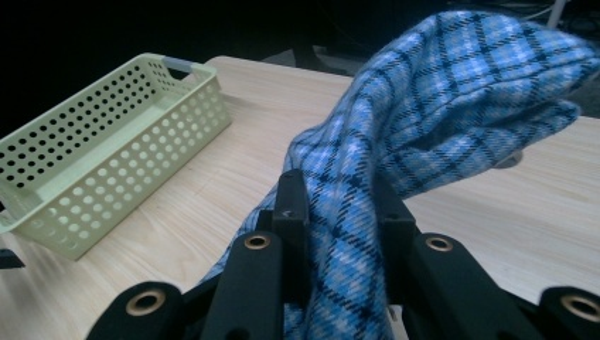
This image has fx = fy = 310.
What distance is pixel 401,268 from the camera at? A rough figure will do. -> approx. 0.08 m
What's the distance to pixel 459,163 from the camera position? A rough figure will do. -> approx. 0.10 m
Find the depth of pixel 181,237. A rough figure will do. -> approx. 0.34 m
Distance, pixel 374,143 to pixel 401,268? A rough figure will do. -> approx. 0.03 m
How far away does pixel 469,210 sit from the point where this was shot? A rough figure will do. -> approx. 0.29 m
